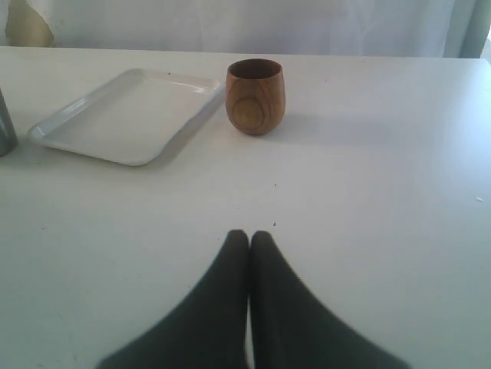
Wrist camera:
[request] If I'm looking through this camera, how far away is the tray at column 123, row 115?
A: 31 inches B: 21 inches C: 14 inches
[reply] B
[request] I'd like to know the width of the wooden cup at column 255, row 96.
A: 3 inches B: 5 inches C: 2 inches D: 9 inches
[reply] A
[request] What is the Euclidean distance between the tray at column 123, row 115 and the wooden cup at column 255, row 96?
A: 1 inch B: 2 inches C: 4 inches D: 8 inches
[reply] D
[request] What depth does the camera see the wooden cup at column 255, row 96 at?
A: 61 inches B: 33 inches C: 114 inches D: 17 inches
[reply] D
